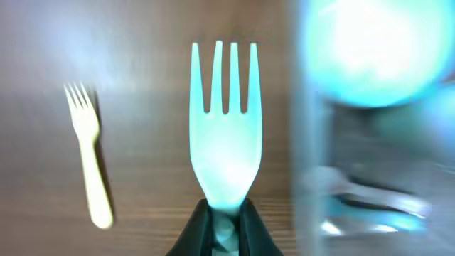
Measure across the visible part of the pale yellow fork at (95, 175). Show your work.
Real span ≈ 16.4 cm
Opposite edges: (78, 87), (106, 228)
Apparent span = √((106 - 78)² + (228 - 87)²) = 144 px
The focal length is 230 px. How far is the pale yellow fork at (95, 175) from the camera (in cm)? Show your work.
Depth = focal length × real span / apparent span = 230 × 16.4 / 144 = 26.2 cm
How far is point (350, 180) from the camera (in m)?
0.265
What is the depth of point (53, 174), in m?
0.256
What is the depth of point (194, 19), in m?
0.232
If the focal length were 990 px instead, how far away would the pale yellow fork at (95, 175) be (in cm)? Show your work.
Depth = focal length × real span / apparent span = 990 × 16.4 / 144 = 112.7 cm
